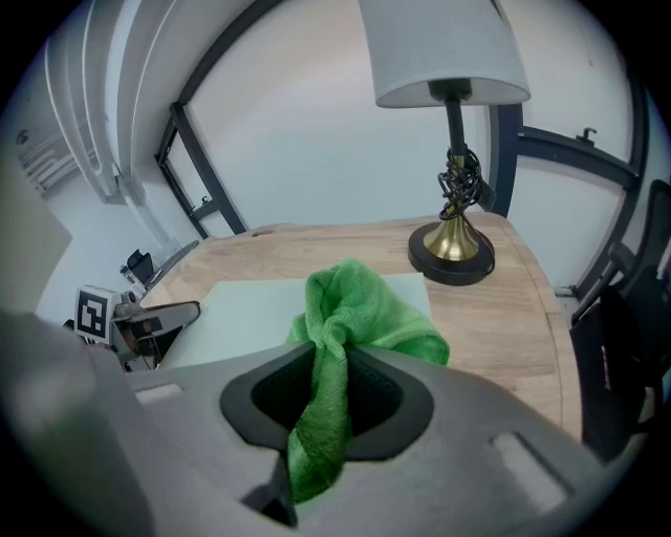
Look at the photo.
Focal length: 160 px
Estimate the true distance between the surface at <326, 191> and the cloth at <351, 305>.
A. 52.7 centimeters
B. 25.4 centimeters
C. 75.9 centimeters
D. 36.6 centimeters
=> C
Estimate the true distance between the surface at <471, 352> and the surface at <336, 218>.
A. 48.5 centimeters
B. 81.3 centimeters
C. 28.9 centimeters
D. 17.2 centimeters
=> B
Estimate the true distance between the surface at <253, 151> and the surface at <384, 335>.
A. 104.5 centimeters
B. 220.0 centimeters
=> A
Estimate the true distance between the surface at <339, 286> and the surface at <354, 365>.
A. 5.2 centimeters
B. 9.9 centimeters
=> A
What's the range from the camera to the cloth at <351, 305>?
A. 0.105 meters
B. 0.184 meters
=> A
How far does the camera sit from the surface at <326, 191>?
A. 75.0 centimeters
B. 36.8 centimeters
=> A
